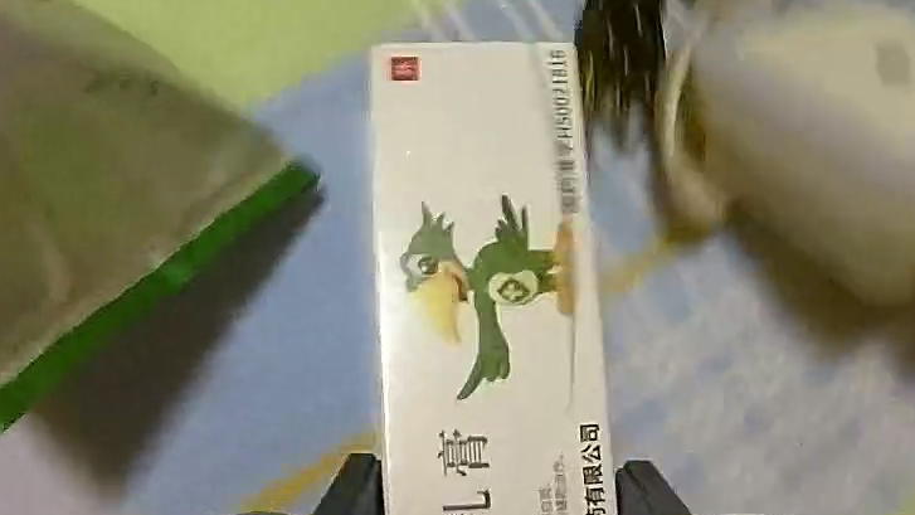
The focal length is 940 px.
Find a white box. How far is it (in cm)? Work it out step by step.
Location: (499, 474)
Edges: (383, 397), (604, 384)
Size in pixels = √((604 − 383)² + (397 − 384)²) = 221 px
Physical size ≈ 3.1 cm
Distance from the camera = focal length × physical size / size in pixels = 940 × 3.1 / 221 = 13.2 cm
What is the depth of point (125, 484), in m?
0.162
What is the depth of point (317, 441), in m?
0.169
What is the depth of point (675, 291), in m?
0.184
